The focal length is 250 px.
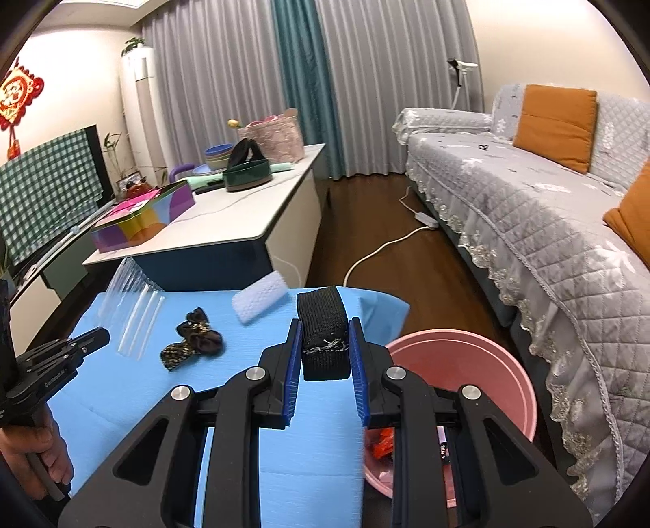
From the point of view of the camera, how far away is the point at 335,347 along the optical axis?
115 mm

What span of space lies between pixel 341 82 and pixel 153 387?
2173 mm

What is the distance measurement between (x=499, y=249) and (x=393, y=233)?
2.153 feet

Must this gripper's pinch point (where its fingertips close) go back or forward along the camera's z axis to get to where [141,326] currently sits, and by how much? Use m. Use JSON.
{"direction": "forward", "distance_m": 0.090}

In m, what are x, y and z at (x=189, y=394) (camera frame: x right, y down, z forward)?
(-0.043, 0.040, 0.063)

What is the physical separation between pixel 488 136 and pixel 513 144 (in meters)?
0.363

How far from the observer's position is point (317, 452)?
188 mm

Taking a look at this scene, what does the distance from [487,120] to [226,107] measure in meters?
2.103

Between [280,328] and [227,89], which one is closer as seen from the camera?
[280,328]

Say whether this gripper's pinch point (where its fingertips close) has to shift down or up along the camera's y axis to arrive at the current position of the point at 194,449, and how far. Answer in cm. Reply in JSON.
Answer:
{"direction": "down", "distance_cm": 1.8}

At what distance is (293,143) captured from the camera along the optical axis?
32.32 inches

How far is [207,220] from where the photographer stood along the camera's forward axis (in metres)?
0.465

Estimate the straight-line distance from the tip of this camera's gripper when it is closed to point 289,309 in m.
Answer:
0.243

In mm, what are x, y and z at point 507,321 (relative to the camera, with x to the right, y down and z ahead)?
(486, 147, 525)

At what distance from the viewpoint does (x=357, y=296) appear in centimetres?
37.1

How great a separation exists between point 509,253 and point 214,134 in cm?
234.9

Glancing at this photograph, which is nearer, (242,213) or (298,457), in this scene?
(298,457)

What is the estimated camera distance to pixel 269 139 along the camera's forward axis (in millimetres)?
784

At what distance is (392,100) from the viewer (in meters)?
1.670

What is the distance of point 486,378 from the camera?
29.1 centimetres

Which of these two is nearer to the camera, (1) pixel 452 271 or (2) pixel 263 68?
(1) pixel 452 271

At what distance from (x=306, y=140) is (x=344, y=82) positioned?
605 mm

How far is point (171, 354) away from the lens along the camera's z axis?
0.920 feet

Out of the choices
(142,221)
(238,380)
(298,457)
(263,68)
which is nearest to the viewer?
(238,380)

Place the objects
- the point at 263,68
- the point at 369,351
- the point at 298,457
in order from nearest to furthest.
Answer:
the point at 369,351 → the point at 298,457 → the point at 263,68

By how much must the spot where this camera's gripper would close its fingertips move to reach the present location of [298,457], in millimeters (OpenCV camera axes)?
(-26, 144, 55)

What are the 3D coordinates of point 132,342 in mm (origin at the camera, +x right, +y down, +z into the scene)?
(-212, 83, 205)
